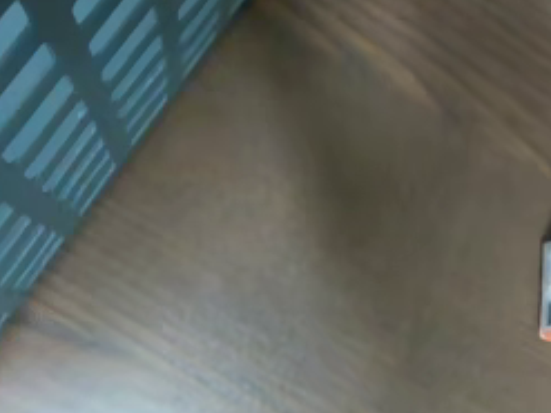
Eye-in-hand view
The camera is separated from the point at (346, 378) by 35.8 cm.
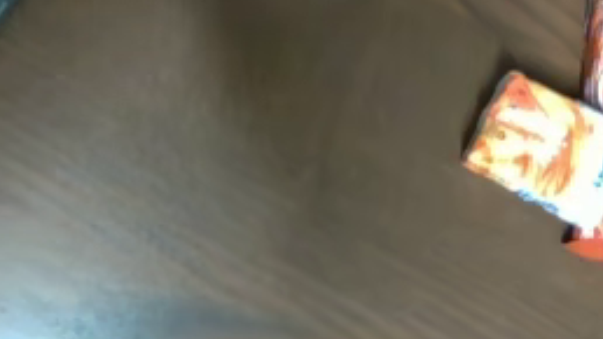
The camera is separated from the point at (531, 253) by 39.5 cm.
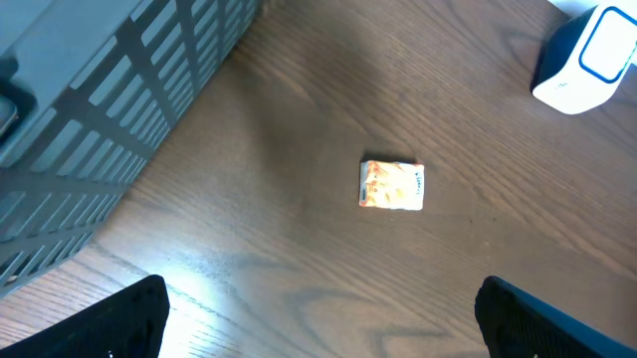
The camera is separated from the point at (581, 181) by 48.3 cm.
